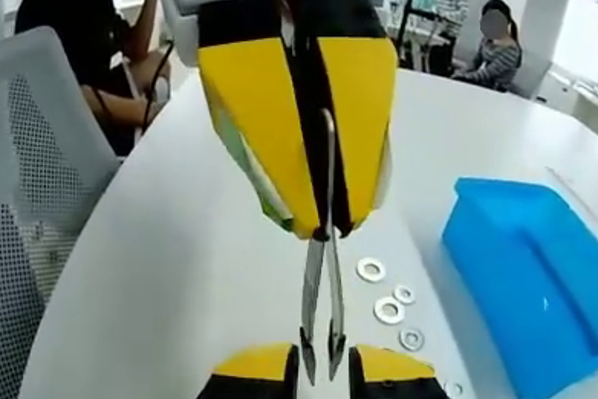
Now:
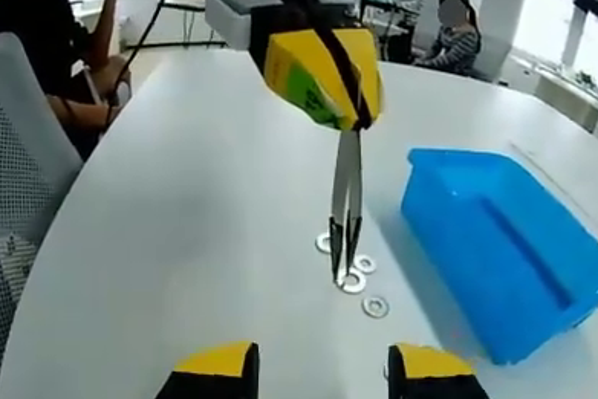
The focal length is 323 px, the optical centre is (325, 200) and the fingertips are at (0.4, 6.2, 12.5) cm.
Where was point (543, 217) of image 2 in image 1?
[579, 253]
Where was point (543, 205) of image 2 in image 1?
[580, 240]
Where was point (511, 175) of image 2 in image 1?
[552, 208]
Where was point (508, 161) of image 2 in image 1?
[550, 192]
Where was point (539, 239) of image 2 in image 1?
[574, 275]
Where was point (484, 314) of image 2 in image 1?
[516, 353]
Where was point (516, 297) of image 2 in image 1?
[547, 335]
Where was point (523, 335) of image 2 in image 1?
[551, 375]
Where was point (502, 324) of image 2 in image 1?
[532, 363]
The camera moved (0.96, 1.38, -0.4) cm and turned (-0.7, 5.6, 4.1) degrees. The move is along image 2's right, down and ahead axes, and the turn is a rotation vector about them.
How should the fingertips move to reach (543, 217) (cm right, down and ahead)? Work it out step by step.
Match in image 1: (579, 253)
Lens distortion: too large to triangulate
Depth by eye ≈ 23.2 cm
Right of the camera ≈ 18.7 cm
Down from the camera ≈ 1.5 cm
From the fingertips = (right, down, depth) - fingertips = (18.7, 1.5, 23.2) - (0.4, 6.2, 12.5) = (18.3, -4.7, 10.7) cm
Would closing now pinch that exact spot? no
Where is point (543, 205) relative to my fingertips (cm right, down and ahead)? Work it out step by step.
Match in image 1: (580, 240)
Lens distortion: too large to triangulate
Depth by eye ≈ 23.3 cm
Right of the camera ≈ 18.8 cm
Down from the camera ≈ 0.4 cm
From the fingertips = (right, down, depth) - fingertips = (18.8, 0.4, 23.3) - (0.4, 6.2, 12.5) = (18.4, -5.8, 10.8) cm
Would closing now pinch that exact spot? no
